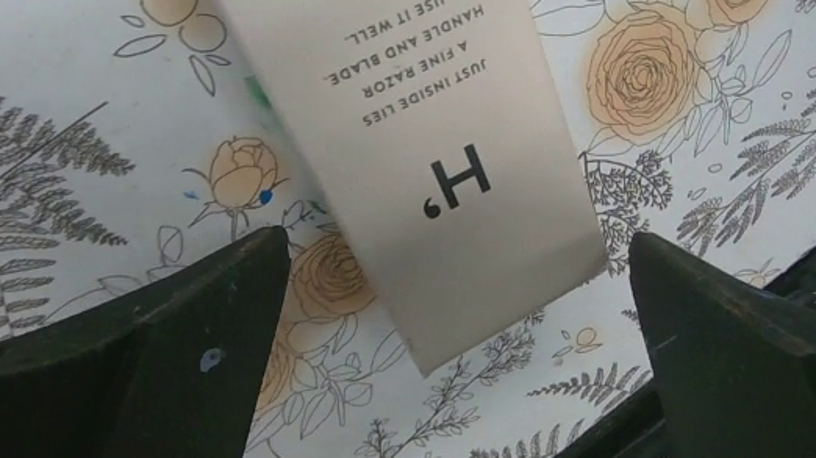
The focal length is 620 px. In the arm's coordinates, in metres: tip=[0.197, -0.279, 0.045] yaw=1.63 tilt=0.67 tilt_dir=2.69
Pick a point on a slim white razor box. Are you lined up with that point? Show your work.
Slim white razor box: at (385, 25)
Where the gripper would land if it went straight down: (457, 245)
Gap right in the image ≈ -0.019 m
Gap up in the image ≈ 0.053 m
Image right, in the arm's axes = (cos(yaw), sin(yaw)) = (cos(1.63), sin(1.63)) = (-0.059, 0.998)
Image up, in the arm's axes = (-sin(yaw), cos(yaw)) = (-0.998, -0.059)
Move = gap right × image right + gap up × image up = -0.019 × (-0.059, 0.998) + 0.053 × (-0.998, -0.059) = (-0.052, -0.022) m
Target = tip + move = (0.197, -0.279) + (-0.052, -0.022) = (0.145, -0.301) m
Length of the move = √((-0.052)² + (-0.022)²) = 0.056 m
Lined up (within 0.02 m)? 0.056 ≥ 0.02, so no
